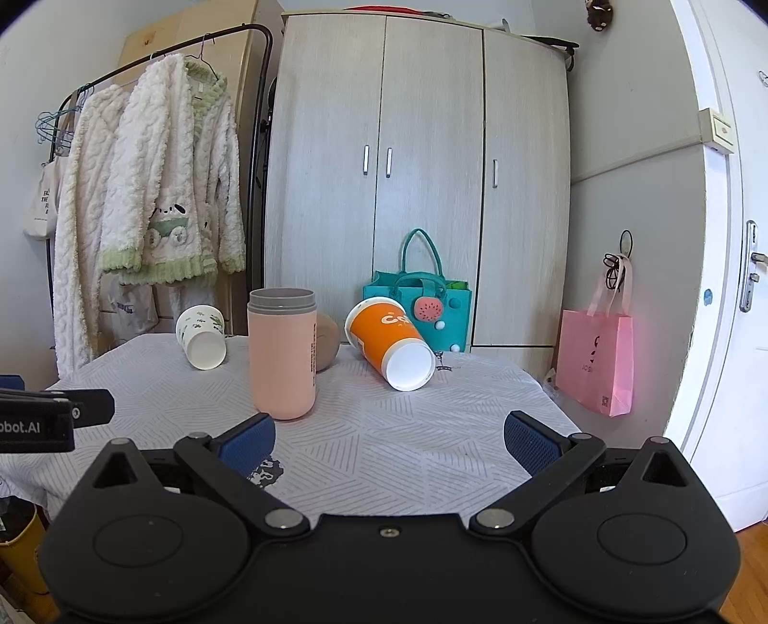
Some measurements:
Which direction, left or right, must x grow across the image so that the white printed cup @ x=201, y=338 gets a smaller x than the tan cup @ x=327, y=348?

Right

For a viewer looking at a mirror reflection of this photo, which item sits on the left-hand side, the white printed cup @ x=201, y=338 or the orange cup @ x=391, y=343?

The orange cup

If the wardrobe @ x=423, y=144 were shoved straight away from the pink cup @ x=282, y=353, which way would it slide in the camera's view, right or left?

Right

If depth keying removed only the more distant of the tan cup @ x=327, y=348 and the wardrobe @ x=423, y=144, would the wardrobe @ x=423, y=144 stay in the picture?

No

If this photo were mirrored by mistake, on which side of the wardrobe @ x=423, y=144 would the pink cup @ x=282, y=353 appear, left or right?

Right

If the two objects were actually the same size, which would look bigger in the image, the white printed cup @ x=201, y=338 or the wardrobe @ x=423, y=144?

The white printed cup

